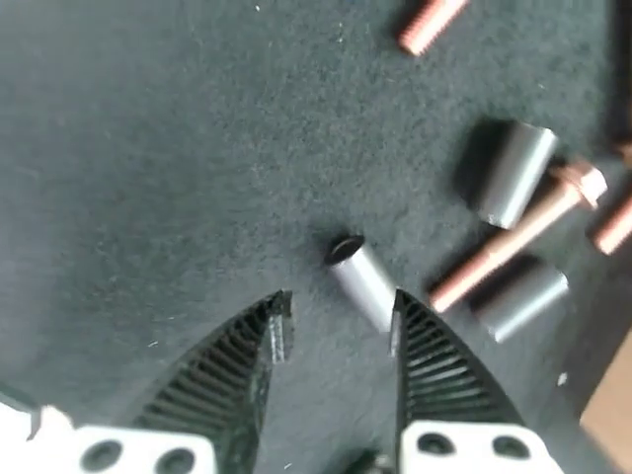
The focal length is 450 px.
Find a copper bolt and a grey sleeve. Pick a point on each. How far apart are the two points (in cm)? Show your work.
Copper bolt: at (513, 232), depth: about 17.3 cm
Grey sleeve: at (360, 281), depth: about 16.6 cm
Gap in the image plane: about 6.2 cm
Depth gap = 17.3 - 16.6 = 0.7 cm
Total distance = sqrt(gap in the image plane^2 + depth gap^2) = sqrt(6.2^2 + 0.7^2) = 6.2 cm
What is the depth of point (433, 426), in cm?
7.9
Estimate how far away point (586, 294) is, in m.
0.203
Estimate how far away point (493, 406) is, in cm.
8.8
